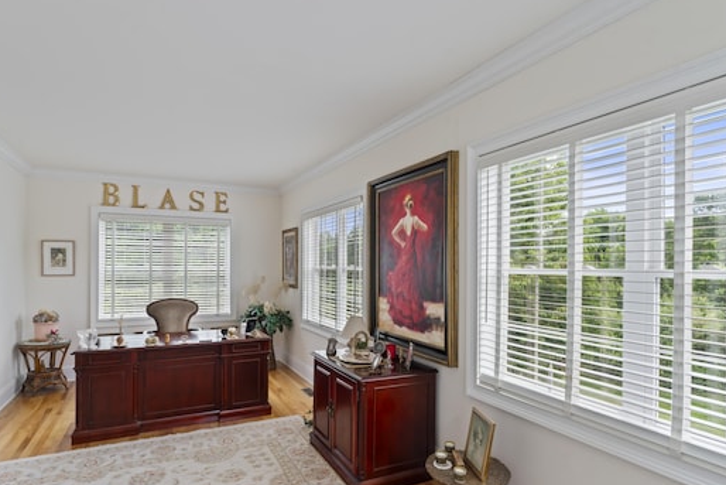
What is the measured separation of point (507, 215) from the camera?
2.52 m

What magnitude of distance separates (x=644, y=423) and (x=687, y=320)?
0.47m

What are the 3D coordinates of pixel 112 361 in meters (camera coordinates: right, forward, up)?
(-2.16, 3.52, -1.02)

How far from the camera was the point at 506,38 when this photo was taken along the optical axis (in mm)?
2301

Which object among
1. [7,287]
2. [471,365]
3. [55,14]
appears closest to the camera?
[55,14]

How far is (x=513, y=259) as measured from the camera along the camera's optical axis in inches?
97.9

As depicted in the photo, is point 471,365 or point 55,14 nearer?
point 55,14

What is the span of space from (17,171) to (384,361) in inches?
185

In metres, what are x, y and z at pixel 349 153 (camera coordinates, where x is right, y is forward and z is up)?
(-0.14, 4.30, 0.89)

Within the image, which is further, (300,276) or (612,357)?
(300,276)

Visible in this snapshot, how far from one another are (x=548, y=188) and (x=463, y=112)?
33.6 inches

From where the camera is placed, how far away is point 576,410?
2045mm

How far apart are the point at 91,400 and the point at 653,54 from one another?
14.4ft

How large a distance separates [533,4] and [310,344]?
4.26m

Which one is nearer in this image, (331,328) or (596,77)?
(596,77)

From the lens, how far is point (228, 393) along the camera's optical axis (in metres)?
4.00

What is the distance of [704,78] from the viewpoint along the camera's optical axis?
1.65 m

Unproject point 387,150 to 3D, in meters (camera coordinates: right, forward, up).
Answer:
(0.21, 3.70, 0.78)

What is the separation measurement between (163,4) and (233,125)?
1.70m

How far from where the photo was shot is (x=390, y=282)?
11.5ft

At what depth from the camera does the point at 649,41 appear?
1832 mm

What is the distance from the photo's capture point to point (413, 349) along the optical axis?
3.12 m

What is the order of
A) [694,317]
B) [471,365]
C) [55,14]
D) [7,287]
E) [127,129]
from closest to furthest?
1. [694,317]
2. [55,14]
3. [471,365]
4. [127,129]
5. [7,287]
